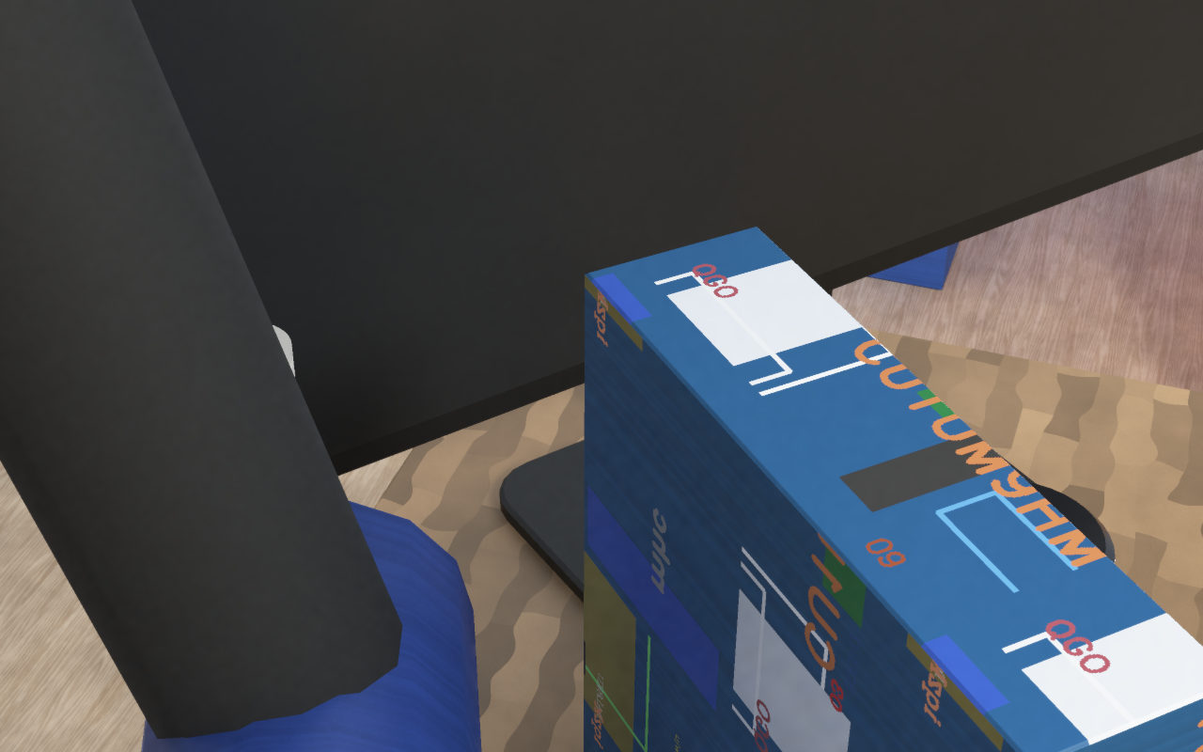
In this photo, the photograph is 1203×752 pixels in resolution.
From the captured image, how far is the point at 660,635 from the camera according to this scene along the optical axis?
57.0 cm

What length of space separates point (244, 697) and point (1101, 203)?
7.004 ft

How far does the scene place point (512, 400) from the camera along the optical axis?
0.81 m

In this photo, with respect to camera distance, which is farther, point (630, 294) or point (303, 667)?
point (630, 294)

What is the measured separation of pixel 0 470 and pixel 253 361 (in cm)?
168.5

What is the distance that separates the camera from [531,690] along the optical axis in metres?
0.86

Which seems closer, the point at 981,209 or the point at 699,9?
the point at 699,9

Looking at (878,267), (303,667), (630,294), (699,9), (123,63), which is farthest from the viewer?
(878,267)

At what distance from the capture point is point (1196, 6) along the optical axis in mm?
923

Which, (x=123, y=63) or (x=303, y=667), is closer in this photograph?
(x=123, y=63)

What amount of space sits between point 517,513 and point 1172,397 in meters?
0.34

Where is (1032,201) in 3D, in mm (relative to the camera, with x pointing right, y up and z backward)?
(197, 80, -930)

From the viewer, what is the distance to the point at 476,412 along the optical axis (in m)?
0.80

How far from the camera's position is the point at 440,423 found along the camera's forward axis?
2.608 feet

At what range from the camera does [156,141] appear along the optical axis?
436 mm

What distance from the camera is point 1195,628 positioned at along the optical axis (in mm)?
889

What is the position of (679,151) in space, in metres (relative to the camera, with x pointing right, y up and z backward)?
(0.030, 0.087, -0.790)

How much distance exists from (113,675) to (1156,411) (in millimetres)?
1118

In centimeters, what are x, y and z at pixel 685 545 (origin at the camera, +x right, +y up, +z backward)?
(2.2, -4.5, -53.6)

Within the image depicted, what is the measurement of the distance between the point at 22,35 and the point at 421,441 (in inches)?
15.96

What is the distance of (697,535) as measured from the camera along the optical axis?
527 mm

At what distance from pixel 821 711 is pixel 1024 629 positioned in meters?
0.07

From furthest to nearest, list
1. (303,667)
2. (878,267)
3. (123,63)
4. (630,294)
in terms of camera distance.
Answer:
1. (878,267)
2. (630,294)
3. (303,667)
4. (123,63)
